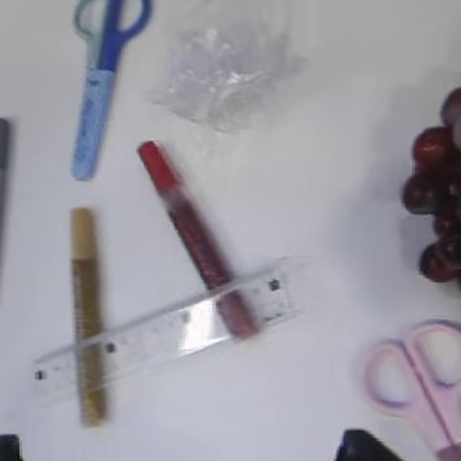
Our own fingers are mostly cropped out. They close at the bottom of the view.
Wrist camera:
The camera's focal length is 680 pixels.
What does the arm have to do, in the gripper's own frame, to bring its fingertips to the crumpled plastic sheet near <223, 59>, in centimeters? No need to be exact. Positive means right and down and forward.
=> [3, -4, 31]
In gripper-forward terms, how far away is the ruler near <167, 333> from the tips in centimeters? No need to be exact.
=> 23
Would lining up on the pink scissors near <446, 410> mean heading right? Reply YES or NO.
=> YES
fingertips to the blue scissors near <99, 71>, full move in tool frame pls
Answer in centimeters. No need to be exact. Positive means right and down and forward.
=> [-4, -3, 34]
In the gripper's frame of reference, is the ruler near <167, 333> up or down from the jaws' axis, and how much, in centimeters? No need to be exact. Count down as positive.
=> 9
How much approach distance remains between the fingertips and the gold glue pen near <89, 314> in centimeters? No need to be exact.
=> 26
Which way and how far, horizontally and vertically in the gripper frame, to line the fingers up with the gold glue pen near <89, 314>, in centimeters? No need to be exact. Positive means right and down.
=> [-4, 9]
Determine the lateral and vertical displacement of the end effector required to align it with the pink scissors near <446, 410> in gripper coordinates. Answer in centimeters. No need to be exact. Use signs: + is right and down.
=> [12, 9]
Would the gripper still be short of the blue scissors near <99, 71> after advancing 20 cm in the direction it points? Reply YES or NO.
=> YES
